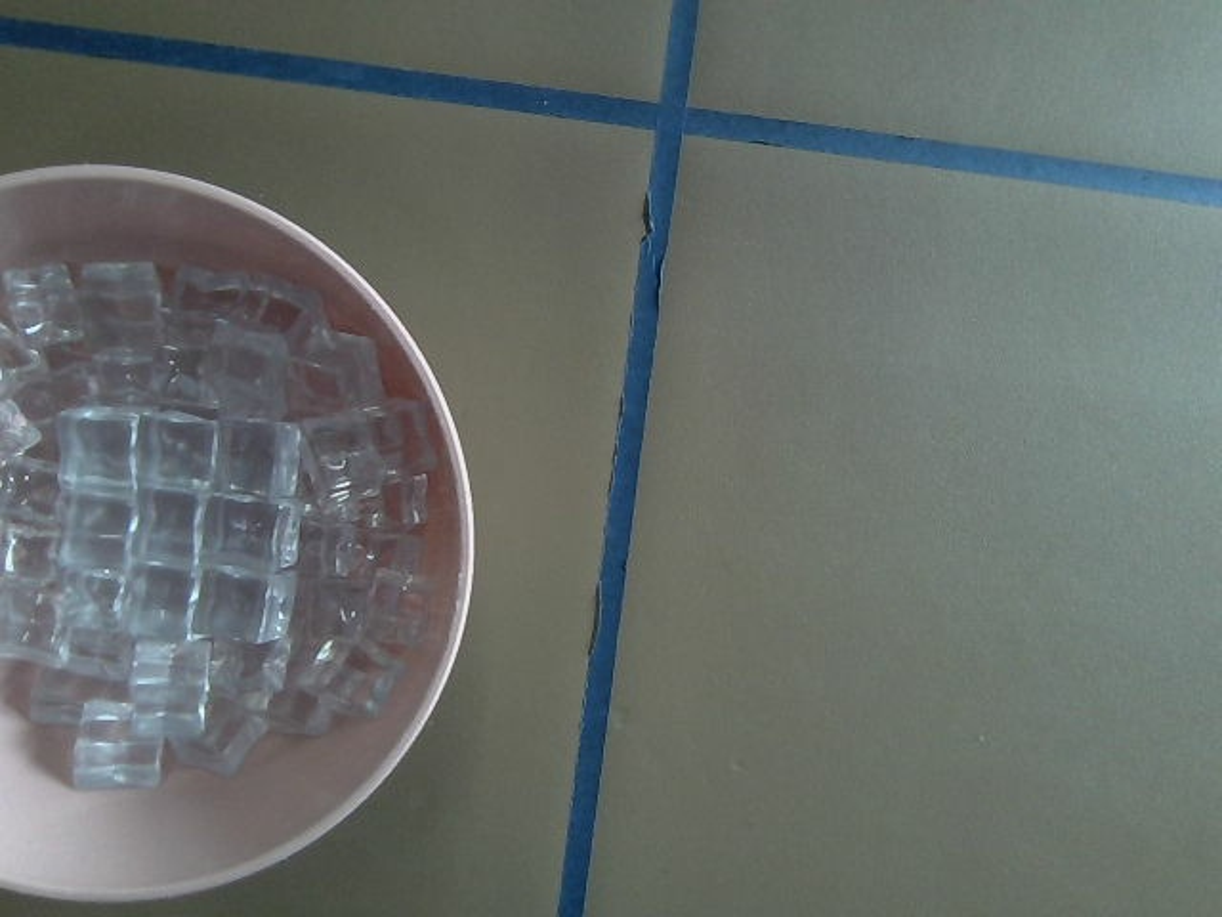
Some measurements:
Find the real distance, not the image one, between the large pink bowl at (197, 831) and the ice at (167, 682). [cm] Reply in plain English. Answer: About 4.8 cm, straight-line.
Need depth of the ice at (167, 682) from the camera. [cm] Reply in plain English. Answer: 28.6 cm, roughly.
From this photo, how wide is the ice at (167, 682)? [cm] Reply in plain English. Answer: Around 2.4 cm, I'd say.
How much distance separates the camera from the large pink bowl? [cm] Reply in plain English. Answer: 27.0 cm or so.
